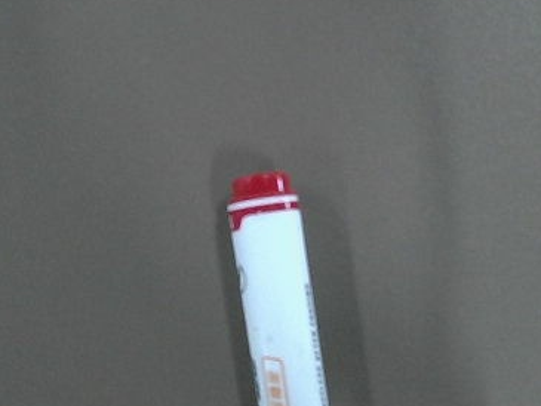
Is the separation between point (246, 236) and the camera under 31 cm? Yes
From this vantage point, how far off is point (498, 39)? 16.3 cm
How distant is point (246, 236) from point (319, 285)? 2.3 cm
the depth at point (174, 357)? 16.1 cm
